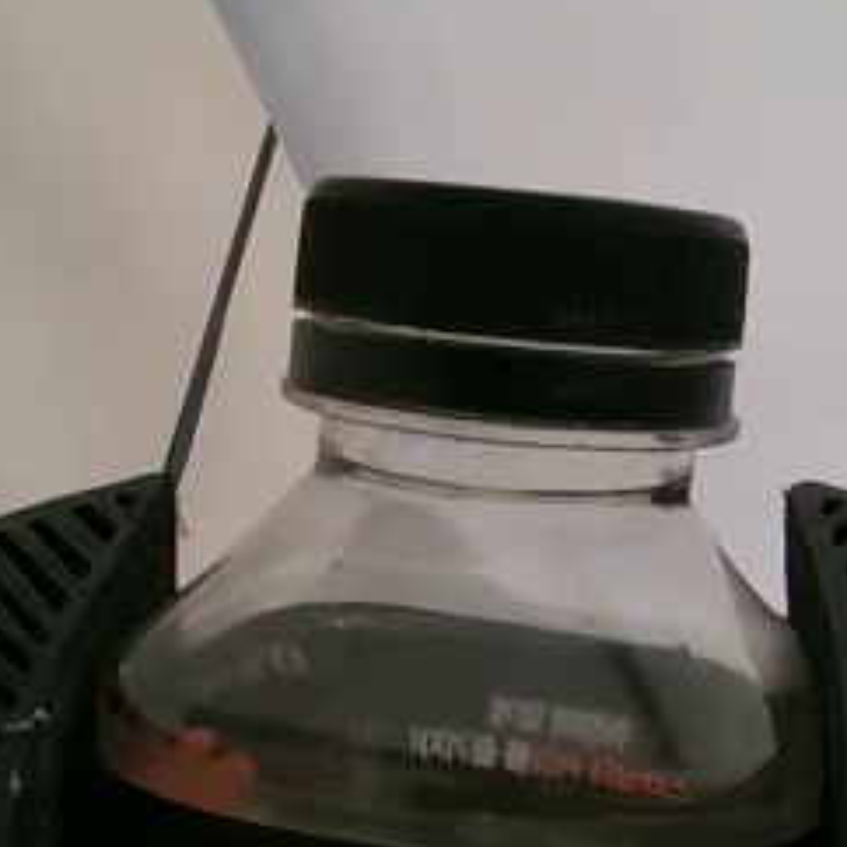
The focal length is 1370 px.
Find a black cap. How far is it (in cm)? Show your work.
Location: (456, 299)
Edges: (508, 421), (530, 195)
Apparent size = sqrt((530 - 508)^2 + (421 - 195)^2) = 227 px
Physical size: about 1.7 cm
Depth = focal length * physical size / apparent size = 1370 * 1.7 / 227 = 10.3 cm
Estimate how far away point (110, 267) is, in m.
0.561
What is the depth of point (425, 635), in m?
0.099
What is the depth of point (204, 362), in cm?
65.8
